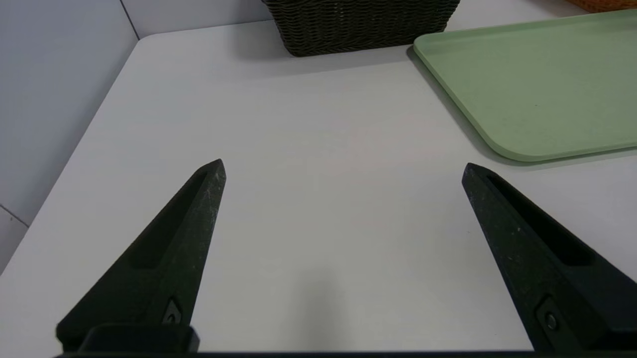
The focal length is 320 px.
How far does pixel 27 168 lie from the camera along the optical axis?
301 mm

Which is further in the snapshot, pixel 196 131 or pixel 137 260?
pixel 196 131

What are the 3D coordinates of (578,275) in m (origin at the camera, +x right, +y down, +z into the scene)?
(0.059, 0.022, 0.072)

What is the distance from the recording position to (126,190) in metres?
0.306

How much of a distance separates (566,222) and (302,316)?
21.5 centimetres

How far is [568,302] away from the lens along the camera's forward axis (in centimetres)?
7.1

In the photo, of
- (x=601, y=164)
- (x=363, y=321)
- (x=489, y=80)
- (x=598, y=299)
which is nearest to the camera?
(x=598, y=299)

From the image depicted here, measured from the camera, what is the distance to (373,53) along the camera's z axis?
46.0 centimetres

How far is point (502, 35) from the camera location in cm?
46.6

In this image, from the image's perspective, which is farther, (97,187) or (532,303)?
(97,187)

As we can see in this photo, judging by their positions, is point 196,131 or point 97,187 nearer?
point 97,187

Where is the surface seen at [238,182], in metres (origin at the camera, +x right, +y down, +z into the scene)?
(-0.075, 0.001, 0.303)

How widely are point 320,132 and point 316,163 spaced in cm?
4.8

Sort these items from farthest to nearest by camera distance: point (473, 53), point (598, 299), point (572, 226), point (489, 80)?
point (473, 53)
point (489, 80)
point (572, 226)
point (598, 299)

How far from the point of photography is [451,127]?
0.337 m

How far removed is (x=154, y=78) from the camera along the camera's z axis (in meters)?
0.452

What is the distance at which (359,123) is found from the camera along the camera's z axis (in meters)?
0.351

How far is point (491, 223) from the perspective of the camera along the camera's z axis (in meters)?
0.103

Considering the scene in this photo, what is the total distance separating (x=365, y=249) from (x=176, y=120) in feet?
0.901

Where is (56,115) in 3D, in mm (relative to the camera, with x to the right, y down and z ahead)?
(-288, -73, 351)

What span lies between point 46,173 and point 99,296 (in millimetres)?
347

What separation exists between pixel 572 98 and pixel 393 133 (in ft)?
0.684

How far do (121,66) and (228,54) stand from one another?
173mm
